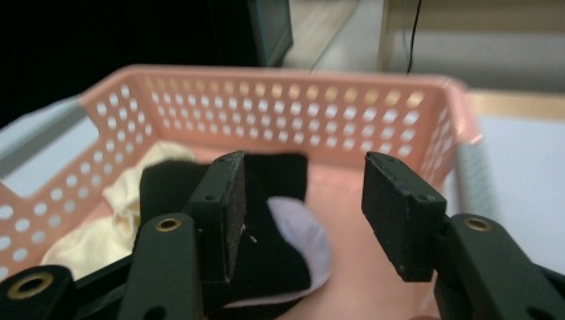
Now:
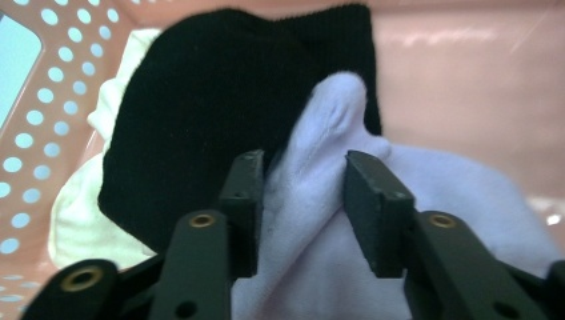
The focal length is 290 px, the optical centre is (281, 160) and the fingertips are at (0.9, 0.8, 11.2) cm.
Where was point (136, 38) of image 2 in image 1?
[159, 146]
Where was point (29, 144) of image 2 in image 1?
[58, 198]
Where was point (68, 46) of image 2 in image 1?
[114, 141]
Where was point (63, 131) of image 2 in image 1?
[83, 195]
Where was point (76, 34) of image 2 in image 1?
[122, 135]
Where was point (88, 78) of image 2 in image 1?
[116, 163]
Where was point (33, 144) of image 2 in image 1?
[60, 199]
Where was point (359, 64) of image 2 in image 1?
[295, 189]
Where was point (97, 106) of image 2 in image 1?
[115, 183]
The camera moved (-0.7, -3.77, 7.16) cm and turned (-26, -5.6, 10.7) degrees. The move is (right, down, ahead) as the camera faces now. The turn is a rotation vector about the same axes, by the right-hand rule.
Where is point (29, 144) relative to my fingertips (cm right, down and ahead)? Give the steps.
Same point in image 1: (58, 198)
Lens distortion: small
Corrected for the turn = (58, 198) rotated by (26, 5.6, -10.7) degrees = (96, 103)
Parallax in x = 96 - 29 = 67 px
Pixels from centre = 96 - 281 = -185 px
Depth = (focal length · move right - pixels from centre · move ahead) / parallax = (290 · (-0.7) - (-185) · 7.16) / 67 = (-203 - (-1324.6)) / 67 = 1121.6 / 67 = 16.7 cm
Right of the camera = (x - centre x) · depth / focal length = (29 - 281) · 16.7 / 290 = -14.5 cm
Down from the camera = (y - centre y) · depth / focal length = (144 - 160) · 16.7 / 290 = -0.9 cm
From the fingertips = (right, down, depth) - fingertips = (-14.5, -0.9, 16.7) - (0.9, 0.8, 11.2) = (-15.4, -1.7, 5.5) cm
Would closing now pinch that exact spot? no
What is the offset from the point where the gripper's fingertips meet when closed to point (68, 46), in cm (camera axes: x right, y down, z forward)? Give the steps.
Same point in image 1: (114, 141)
Lens distortion: small
Corrected for the turn = (114, 141) rotated by (26, 5.6, -10.7) degrees = (120, 34)
Parallax in x = 120 - 68 = 52 px
Pixels from centre = 120 - 281 = -161 px
Depth = (focal length · move right - pixels from centre · move ahead) / parallax = (290 · (-0.7) - (-161) · 7.16) / 52 = (-203 - (-1152.76)) / 52 = 949.76 / 52 = 18.3 cm
Right of the camera ≈ -13.6 cm
Down from the camera ≈ -7.3 cm
From the fingertips = (right, down, depth) - fingertips = (-13.6, -7.3, 18.3) - (0.9, 0.8, 11.2) = (-14.5, -8.1, 7.1) cm
Would closing now pinch that exact spot? no
